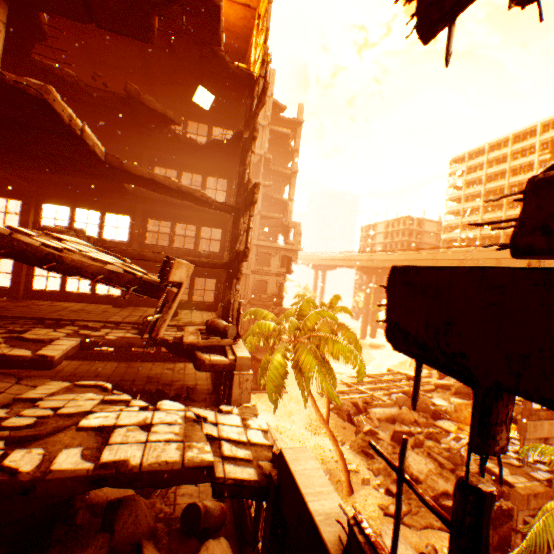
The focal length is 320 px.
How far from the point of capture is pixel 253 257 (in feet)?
109

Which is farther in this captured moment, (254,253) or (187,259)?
(254,253)

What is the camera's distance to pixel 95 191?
1573 cm

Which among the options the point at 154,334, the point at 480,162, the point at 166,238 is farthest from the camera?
the point at 480,162

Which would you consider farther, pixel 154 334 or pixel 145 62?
pixel 145 62

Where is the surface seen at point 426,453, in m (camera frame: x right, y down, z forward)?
(9.68, 11.33, 20.65)

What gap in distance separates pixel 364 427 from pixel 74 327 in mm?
20391

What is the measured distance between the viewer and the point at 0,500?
20.2ft

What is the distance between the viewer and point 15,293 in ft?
54.0

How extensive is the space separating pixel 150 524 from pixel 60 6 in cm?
1194

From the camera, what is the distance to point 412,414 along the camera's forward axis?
27845mm

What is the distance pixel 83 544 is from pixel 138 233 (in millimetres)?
15255

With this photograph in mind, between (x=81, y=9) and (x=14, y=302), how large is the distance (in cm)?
1316

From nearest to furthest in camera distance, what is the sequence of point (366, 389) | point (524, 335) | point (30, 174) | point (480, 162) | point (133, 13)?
point (524, 335), point (133, 13), point (30, 174), point (366, 389), point (480, 162)

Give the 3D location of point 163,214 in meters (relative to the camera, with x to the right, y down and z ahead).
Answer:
(-6.40, -3.59, 18.39)

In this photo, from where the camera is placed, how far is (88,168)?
11694mm

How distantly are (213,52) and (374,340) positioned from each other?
73273mm

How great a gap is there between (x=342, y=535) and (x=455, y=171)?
80.0 metres

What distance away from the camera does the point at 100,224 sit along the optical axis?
17.6 meters

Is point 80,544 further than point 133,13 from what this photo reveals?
No

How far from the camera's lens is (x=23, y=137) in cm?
910

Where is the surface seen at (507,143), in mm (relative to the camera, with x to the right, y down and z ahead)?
(45285, -26258, 59476)

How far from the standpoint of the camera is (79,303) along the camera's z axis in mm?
17235
